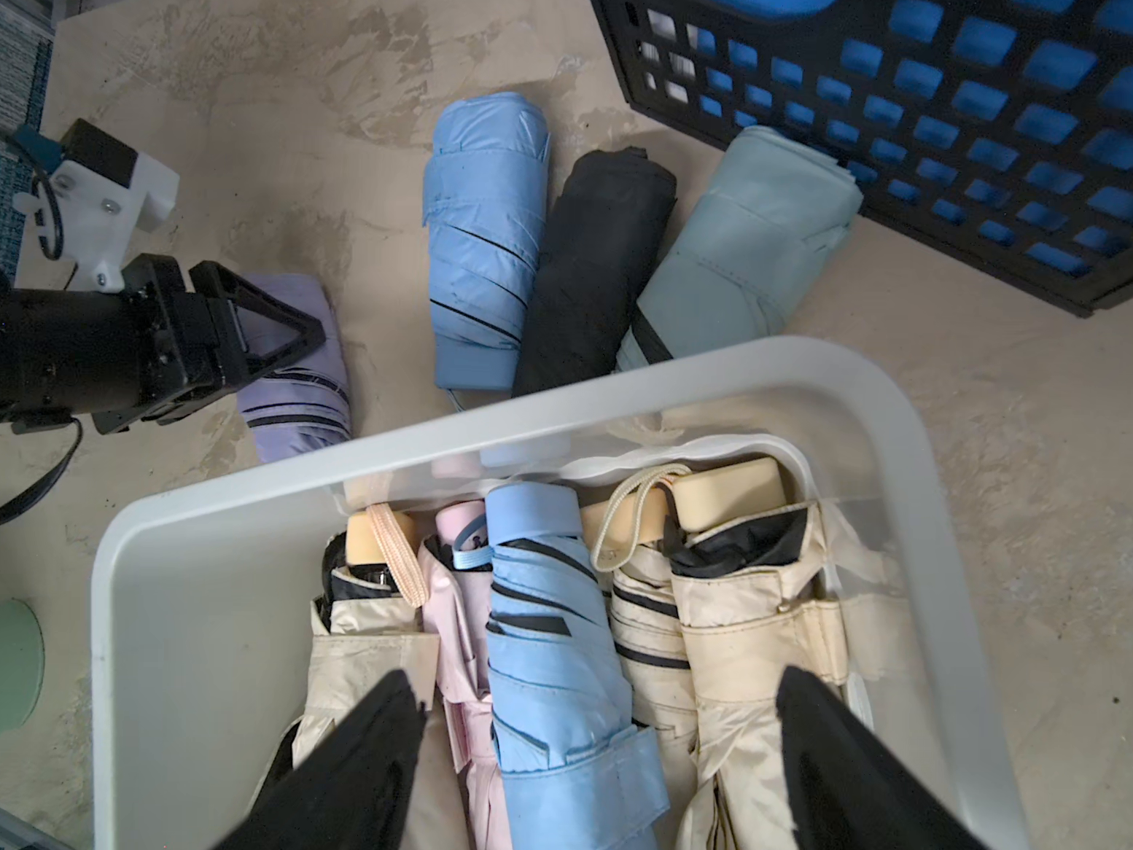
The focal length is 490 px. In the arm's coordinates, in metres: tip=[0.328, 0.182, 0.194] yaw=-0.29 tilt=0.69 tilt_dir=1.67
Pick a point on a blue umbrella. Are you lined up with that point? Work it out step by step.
Blue umbrella: pixel (579, 760)
Where the gripper would land if lowered vertically: (687, 596)
Error right in the picture ≈ -0.037 m
Error up in the picture ≈ -0.052 m
Picture right, in the arm's axes = (cos(yaw), sin(yaw)) = (cos(-0.29), sin(-0.29)) = (0.958, -0.286)
Picture up, in the arm's axes = (-sin(yaw), cos(yaw)) = (0.286, 0.958)
Move = error right · picture right + error up · picture up = -0.037 · (0.958, -0.286) + (-0.052) · (0.286, 0.958) = (-0.050, -0.039) m
Target = tip + move = (0.328, 0.182) + (-0.050, -0.039) = (0.278, 0.143) m
Length of the move = √((-0.050)² + (-0.039)²) = 0.063 m
Lined up (within 0.02 m)? 0.063 ≥ 0.02, so no
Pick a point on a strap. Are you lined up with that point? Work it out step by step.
Strap: pixel (409, 578)
Where the gripper would land if lowered vertically: (687, 596)
Error right in the picture ≈ -0.127 m
Error up in the picture ≈ 0.004 m
Picture right, in the arm's axes = (cos(yaw), sin(yaw)) = (cos(-0.29), sin(-0.29)) = (0.958, -0.286)
Picture up, in the arm's axes = (-sin(yaw), cos(yaw)) = (0.286, 0.958)
Move = error right · picture right + error up · picture up = -0.127 · (0.958, -0.286) + 0.004 · (0.286, 0.958) = (-0.121, 0.040) m
Target = tip + move = (0.328, 0.182) + (-0.121, 0.040) = (0.207, 0.222) m
Length of the move = √((-0.121)² + 0.040²) = 0.127 m
Lined up (within 0.02 m)? 0.127 ≥ 0.02, so no
